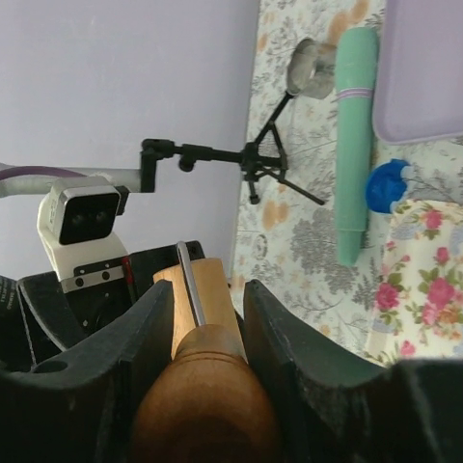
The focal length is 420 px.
Query: After a left-right mirror of this image, would the teal tube located at column 356, row 55 sit in the right or left half?
Result: left
Query: Counting the teal tube located at column 356, row 55 and the small rolling pin located at column 205, row 414, how many lie further right in the image than the small rolling pin located at column 205, row 414: one or none?
Result: one
Query: With only the camera's flash as light, would the small rolling pin located at column 205, row 414 receive more flash light than the teal tube located at column 356, row 55?
Result: yes
